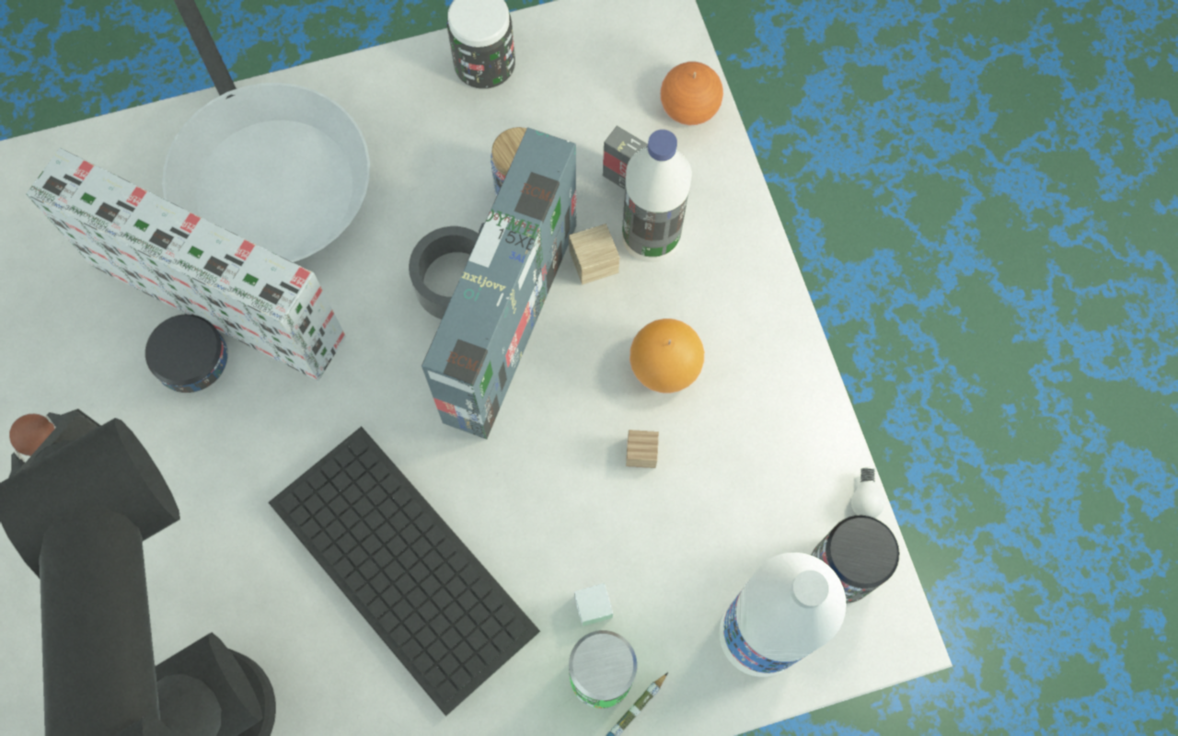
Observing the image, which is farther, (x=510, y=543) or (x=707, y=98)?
(x=707, y=98)

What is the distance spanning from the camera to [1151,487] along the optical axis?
2063 millimetres

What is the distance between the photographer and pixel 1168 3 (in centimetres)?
236.7

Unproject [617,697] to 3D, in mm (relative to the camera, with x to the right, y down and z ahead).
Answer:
(27, 316, 1206)

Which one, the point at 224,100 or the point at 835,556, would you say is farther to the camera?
the point at 224,100

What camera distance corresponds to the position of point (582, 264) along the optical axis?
142.3cm

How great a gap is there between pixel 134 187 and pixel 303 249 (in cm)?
22.6

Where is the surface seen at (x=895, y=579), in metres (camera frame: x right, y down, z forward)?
(0.330, 0.227, 1.355)

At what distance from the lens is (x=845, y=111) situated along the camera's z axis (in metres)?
2.288

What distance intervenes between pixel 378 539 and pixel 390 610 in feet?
0.254

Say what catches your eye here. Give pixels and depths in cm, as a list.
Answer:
- box [190, 263]: 126.9 cm
- bottle [782, 615]: 107.5 cm

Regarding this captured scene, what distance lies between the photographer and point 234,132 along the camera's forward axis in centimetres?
152.2

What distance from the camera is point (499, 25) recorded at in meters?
1.455

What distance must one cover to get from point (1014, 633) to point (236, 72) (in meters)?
1.664

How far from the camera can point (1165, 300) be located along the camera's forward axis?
2171mm

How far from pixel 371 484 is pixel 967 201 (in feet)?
4.336

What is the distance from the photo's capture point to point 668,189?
1.317 meters

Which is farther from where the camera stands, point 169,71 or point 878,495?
point 169,71
